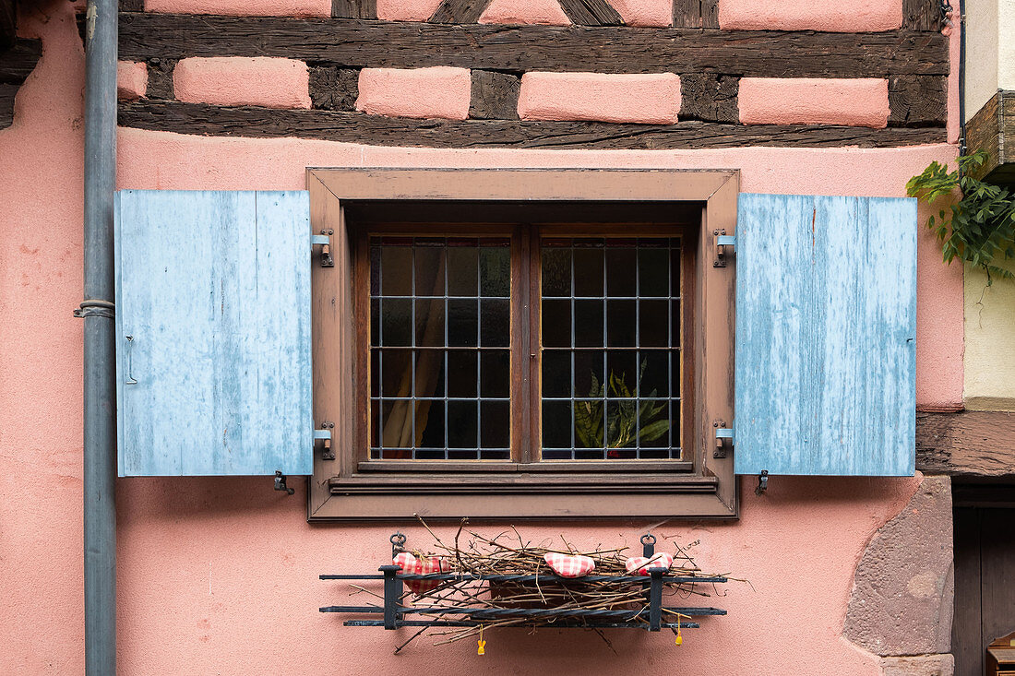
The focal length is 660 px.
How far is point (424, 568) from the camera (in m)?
2.361
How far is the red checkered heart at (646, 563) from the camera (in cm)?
228.3
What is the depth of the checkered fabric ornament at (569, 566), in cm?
219.1
